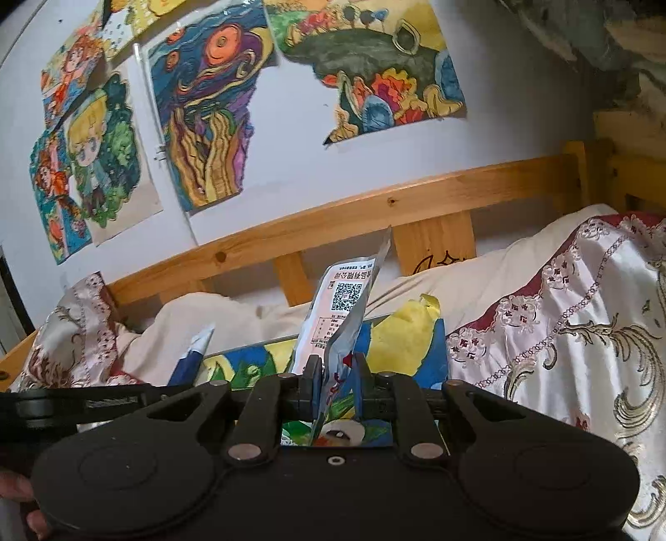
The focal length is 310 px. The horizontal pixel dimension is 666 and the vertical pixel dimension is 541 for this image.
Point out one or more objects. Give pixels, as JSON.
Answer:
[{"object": "silvery pink snack pouch", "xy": [339, 308]}]

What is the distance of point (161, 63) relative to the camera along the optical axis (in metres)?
0.41

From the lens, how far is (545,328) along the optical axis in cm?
26.0

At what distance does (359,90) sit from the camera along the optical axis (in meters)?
0.41

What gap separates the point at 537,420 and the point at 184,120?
612 millimetres

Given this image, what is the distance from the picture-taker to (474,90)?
0.38 meters

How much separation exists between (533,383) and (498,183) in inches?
11.02

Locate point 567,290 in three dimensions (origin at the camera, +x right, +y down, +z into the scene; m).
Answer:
(0.238, 0.003, 0.258)

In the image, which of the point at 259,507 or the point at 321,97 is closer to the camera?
the point at 259,507

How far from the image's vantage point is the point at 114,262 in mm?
596

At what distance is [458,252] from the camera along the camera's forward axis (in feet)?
1.41

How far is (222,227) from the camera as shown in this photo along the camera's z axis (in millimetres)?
533

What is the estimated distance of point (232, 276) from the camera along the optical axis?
50.3cm

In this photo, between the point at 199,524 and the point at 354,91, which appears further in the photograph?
the point at 354,91

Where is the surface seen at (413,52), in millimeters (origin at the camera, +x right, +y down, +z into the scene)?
(119, -365, 372)

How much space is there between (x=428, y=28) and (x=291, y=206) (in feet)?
1.25

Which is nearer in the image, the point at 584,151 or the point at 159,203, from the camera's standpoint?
the point at 584,151

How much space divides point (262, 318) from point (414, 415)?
40.5 centimetres
